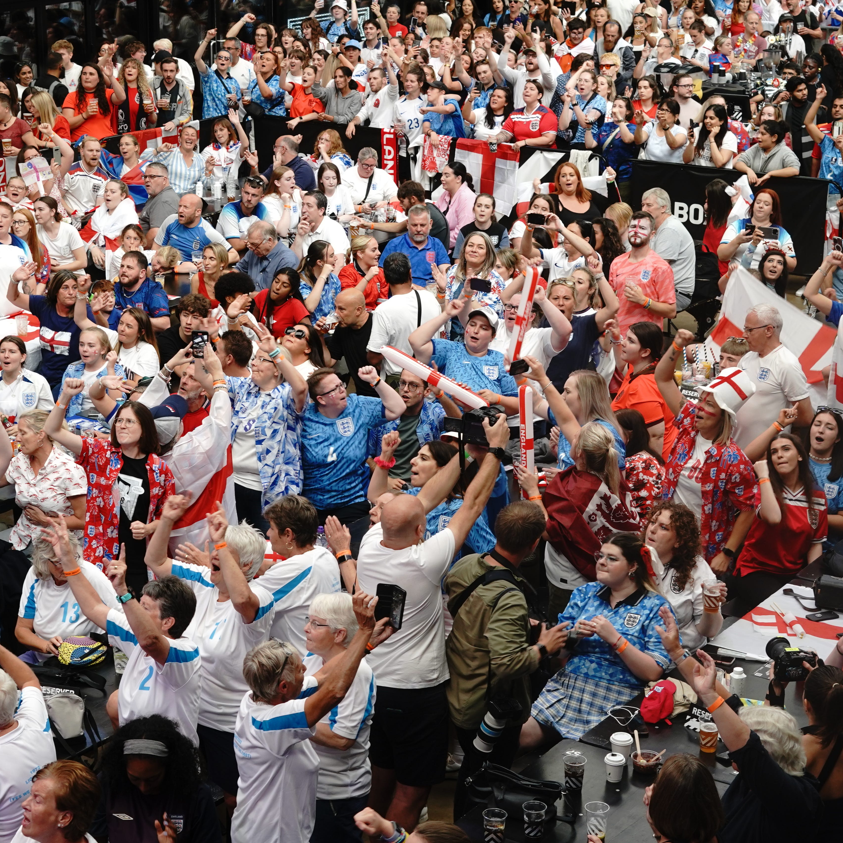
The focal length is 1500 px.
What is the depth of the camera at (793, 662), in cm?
598.8
